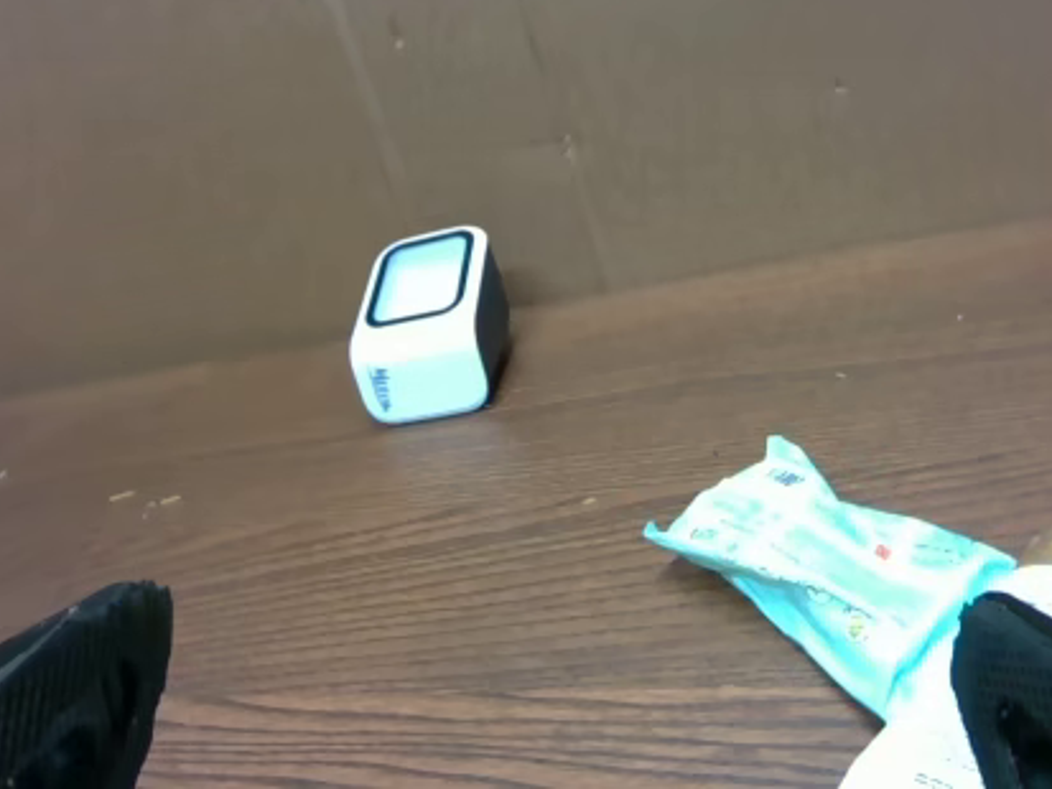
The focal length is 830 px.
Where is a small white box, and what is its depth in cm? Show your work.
Location: (431, 321)
Edge pixels: (352, 341), (507, 310)
Apparent span = √((507 - 352)² + (341 - 310)²) = 158 px
Actual span ≈ 10.8 cm
Distance = focal length × actual span / apparent span = 830 × 10.8 / 158 = 56.7 cm
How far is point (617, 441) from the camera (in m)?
0.464
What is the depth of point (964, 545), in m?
0.294
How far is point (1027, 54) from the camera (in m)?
0.515
